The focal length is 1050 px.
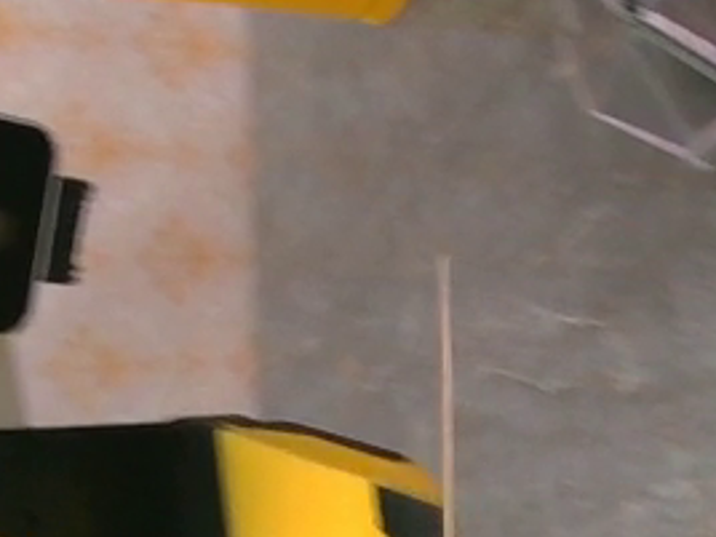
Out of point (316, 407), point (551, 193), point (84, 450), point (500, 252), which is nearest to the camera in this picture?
point (84, 450)

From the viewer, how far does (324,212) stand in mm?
544

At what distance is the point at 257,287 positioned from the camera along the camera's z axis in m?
0.67

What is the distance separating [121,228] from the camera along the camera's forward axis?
0.71 metres

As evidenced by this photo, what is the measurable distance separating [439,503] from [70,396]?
0.56m

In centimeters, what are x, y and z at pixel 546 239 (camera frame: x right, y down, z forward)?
(6.2, -0.9, 34.3)

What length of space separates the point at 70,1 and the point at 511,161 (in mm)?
429

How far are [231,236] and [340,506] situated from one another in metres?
0.55

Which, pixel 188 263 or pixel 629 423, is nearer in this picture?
pixel 629 423

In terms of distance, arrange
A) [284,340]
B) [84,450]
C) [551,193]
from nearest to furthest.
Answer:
[84,450] → [551,193] → [284,340]

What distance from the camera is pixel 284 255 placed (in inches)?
24.02

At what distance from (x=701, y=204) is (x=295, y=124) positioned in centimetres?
34.8

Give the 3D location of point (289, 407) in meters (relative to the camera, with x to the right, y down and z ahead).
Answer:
(-0.039, 0.081, 0.610)

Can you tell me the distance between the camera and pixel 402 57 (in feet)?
1.49

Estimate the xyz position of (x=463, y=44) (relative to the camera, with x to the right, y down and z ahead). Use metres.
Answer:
(0.040, -0.084, 0.399)

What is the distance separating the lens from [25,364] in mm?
688

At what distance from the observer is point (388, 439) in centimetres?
47.1

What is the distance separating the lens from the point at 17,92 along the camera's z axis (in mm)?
689

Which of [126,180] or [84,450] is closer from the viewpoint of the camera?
[84,450]

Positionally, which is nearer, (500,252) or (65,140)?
(500,252)

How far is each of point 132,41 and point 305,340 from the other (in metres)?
0.26

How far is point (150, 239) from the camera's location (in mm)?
716

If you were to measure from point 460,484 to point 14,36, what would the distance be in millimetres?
444
